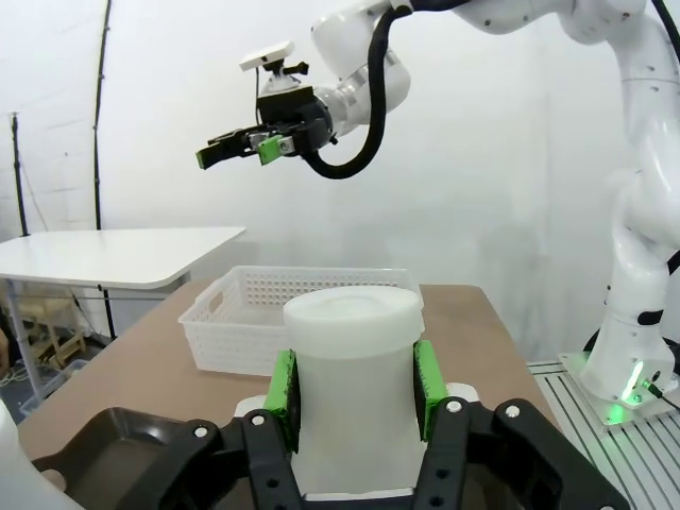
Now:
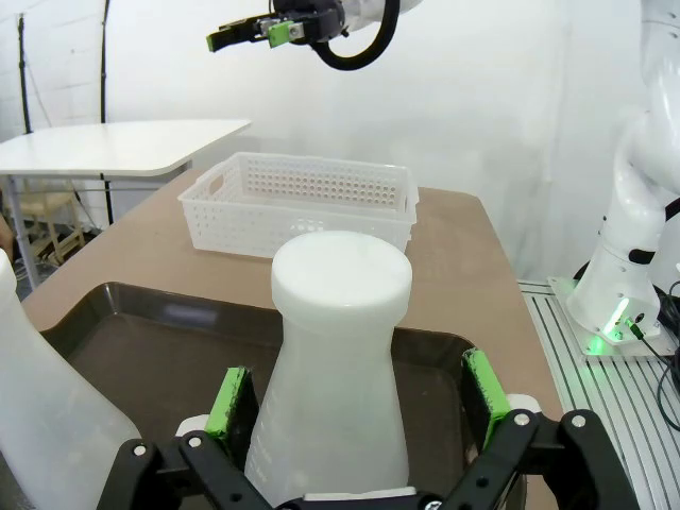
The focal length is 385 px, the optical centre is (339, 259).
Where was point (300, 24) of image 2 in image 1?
[289, 139]
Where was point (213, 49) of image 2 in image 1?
[203, 166]
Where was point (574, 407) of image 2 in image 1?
hidden
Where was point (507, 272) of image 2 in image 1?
[519, 362]
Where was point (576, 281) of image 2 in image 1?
[587, 353]
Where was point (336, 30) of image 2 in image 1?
[325, 139]
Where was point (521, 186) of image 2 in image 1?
[518, 264]
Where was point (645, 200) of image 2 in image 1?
[646, 261]
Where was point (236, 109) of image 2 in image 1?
[230, 216]
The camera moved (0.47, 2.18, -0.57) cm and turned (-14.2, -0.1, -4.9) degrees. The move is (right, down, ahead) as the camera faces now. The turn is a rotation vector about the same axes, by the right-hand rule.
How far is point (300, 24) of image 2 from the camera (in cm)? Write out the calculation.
Same point in image 1: (289, 139)
Lens distortion: too large to triangulate
Depth ≈ 36.4 cm
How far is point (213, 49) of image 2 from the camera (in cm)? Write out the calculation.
Same point in image 1: (203, 166)
Lens distortion: too large to triangulate
Depth ≈ 38.9 cm
